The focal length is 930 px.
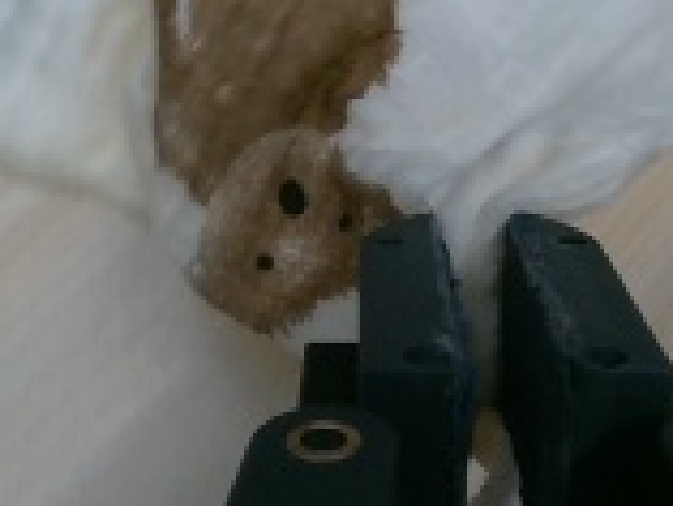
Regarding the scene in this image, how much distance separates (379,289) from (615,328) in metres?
0.023

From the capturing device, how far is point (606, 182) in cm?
15.0

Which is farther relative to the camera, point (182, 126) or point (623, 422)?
point (182, 126)

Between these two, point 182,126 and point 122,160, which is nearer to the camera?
point 182,126

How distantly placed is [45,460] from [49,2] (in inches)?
3.41

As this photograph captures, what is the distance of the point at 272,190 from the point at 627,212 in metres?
0.063

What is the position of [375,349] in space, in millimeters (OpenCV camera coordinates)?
(3, 8, 81)

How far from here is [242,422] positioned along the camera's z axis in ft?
0.472

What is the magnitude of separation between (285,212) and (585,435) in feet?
0.213

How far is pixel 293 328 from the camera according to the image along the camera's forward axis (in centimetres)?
12.7

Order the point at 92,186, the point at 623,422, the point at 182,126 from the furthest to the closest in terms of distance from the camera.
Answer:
the point at 92,186 > the point at 182,126 > the point at 623,422

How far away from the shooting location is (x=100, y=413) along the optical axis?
0.145 metres

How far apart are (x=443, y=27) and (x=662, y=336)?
6.4 centimetres

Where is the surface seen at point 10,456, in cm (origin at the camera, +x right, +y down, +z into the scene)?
(-4.9, 3.1, 14.3)

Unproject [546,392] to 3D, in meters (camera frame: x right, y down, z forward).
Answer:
(0.019, 0.012, 0.083)

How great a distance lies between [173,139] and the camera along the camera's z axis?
13.9 centimetres

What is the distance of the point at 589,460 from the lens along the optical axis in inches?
3.00

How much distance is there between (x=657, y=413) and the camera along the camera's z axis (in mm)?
76

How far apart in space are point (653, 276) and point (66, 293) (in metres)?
0.096

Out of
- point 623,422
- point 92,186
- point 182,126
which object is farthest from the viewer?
point 92,186

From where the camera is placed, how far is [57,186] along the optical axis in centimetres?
16.1

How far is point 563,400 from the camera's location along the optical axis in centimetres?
7.7
